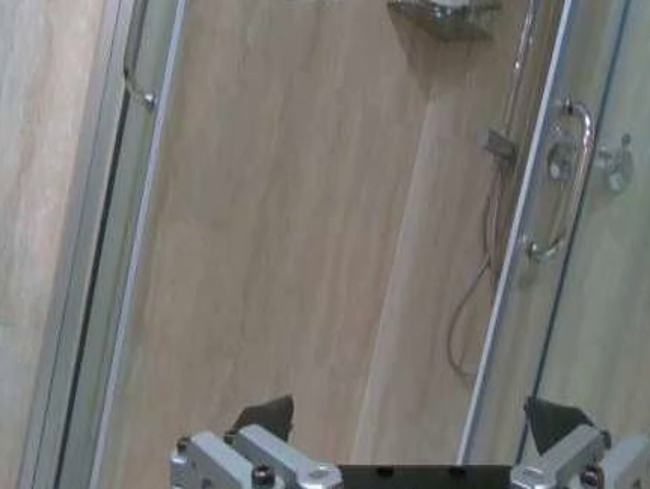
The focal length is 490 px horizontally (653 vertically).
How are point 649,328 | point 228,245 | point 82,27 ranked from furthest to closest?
1. point 228,245
2. point 82,27
3. point 649,328

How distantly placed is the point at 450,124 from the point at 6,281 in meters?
1.114

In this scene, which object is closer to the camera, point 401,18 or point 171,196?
point 171,196

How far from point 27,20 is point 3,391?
57.6 centimetres

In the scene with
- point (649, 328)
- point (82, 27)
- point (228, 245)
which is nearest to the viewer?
point (649, 328)

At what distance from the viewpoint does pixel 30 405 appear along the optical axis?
111.7cm

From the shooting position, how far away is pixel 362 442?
147.9cm

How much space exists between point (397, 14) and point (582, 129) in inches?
35.52

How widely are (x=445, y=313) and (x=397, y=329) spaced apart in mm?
210

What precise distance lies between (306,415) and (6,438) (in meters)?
0.710

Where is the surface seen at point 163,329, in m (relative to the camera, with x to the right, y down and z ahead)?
(-0.387, 0.156, 1.247)

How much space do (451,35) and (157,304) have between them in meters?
0.989

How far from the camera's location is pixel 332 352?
4.823 ft

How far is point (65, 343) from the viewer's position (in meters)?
1.038

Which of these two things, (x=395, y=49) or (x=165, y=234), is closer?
(x=165, y=234)

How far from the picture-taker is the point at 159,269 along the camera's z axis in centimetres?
122.4

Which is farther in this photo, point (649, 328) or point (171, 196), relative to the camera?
point (171, 196)

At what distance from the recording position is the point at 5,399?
3.671 ft

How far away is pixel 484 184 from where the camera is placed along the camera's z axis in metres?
1.244

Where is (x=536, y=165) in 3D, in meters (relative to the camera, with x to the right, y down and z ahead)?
(0.268, -0.076, 0.593)

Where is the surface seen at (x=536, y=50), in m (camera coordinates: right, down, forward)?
(0.508, -0.351, 1.127)

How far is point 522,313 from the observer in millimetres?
607

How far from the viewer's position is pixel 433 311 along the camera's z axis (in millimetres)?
1328
